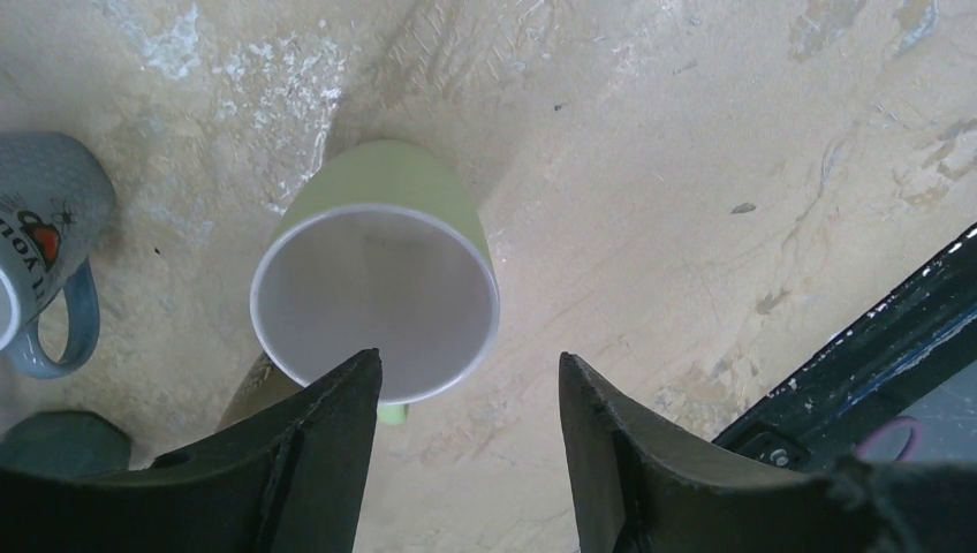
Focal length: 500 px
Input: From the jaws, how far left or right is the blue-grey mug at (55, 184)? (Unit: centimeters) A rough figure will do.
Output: About 16 cm left, I think.
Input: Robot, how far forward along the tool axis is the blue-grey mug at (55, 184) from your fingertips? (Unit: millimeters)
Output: Looks like 70 mm.
